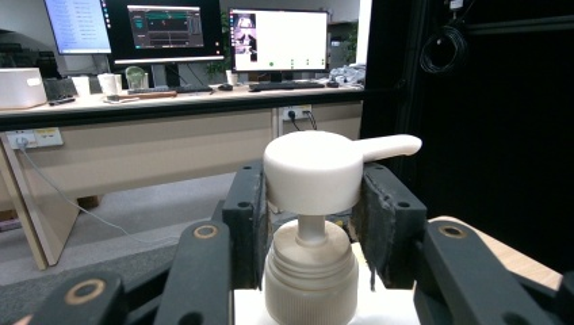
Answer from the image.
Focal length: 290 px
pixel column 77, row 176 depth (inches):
50.8
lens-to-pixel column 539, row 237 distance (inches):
39.8
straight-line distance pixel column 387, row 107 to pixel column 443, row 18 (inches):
15.7
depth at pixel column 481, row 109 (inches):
43.4
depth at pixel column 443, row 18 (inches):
43.8
